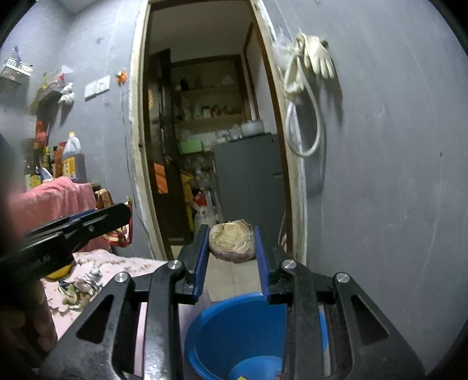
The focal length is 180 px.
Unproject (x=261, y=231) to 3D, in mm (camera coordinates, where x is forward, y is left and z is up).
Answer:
(112, -20, -29)

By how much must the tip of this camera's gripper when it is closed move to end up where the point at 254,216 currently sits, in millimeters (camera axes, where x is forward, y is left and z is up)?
(1049, -152, -165)

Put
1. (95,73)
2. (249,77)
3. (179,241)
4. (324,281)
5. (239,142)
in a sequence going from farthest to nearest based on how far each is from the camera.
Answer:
(249,77) → (179,241) → (239,142) → (95,73) → (324,281)

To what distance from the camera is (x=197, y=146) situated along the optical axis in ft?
6.139

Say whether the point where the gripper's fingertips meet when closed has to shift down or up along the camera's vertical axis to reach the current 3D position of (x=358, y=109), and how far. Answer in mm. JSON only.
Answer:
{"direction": "up", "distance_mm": 290}

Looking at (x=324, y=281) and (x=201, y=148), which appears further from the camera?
(x=201, y=148)

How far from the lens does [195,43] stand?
151.4cm

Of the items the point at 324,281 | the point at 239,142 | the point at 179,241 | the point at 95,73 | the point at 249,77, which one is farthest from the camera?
the point at 249,77

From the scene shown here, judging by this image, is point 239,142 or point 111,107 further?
point 239,142

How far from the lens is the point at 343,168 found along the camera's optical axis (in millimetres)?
601

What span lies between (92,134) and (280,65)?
969mm

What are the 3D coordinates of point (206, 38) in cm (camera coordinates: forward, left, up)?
(145.8, 25.9, 161.0)

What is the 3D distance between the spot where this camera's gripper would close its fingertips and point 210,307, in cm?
33.6

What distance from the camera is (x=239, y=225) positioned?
117 mm

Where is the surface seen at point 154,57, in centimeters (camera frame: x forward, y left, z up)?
(138.5, 79.4, 132.9)

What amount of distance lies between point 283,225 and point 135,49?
55.88 inches

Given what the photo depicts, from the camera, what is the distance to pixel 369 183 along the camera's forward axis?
1.532ft

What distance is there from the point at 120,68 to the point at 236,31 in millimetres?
1407

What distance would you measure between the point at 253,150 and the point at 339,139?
0.614 m

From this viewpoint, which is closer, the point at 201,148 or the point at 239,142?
the point at 239,142

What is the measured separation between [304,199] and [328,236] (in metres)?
0.223

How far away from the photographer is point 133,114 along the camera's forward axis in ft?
2.292

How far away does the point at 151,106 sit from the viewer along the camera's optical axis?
1.473 m

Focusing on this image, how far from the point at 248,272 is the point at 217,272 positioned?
21.5 cm

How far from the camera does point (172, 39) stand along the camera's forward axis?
133.8cm

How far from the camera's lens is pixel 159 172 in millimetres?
1530

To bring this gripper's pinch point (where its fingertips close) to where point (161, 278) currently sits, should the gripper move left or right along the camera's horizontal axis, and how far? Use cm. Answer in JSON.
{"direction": "left", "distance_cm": 3.2}
